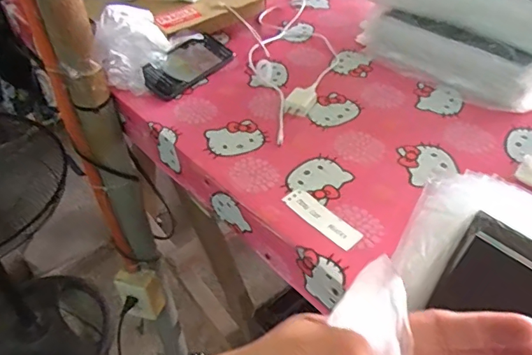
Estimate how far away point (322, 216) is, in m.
0.561
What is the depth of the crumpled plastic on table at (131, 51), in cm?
73.6
